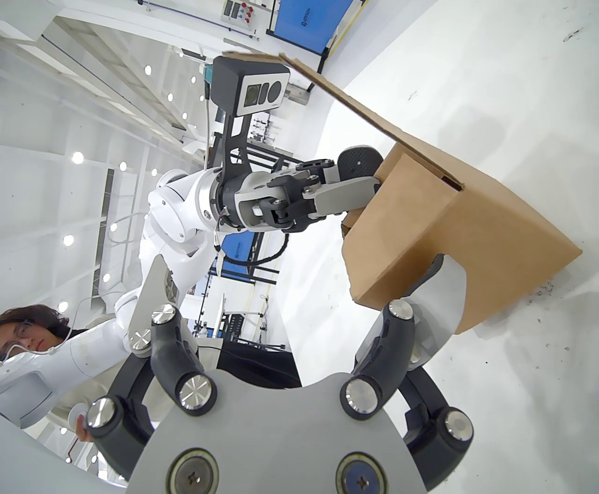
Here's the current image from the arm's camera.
Input: Tell me how far into the scene pixel x=84, y=249 sits, measured from the camera. Use a full sentence.
Output: In camera coordinates, pixel x=84, y=249 has a depth of 13 ft.
Input: How distant is pixel x=84, y=249 from pixel x=110, y=209? Use a full sentence.
Output: Pixel x=110, y=209 and pixel x=84, y=249 sit about 3 ft from each other.
Input: How far away from the viewer does pixel x=42, y=86 sit? Use a full sentence.
Output: Pixel x=42, y=86 sits 8 ft from the camera.
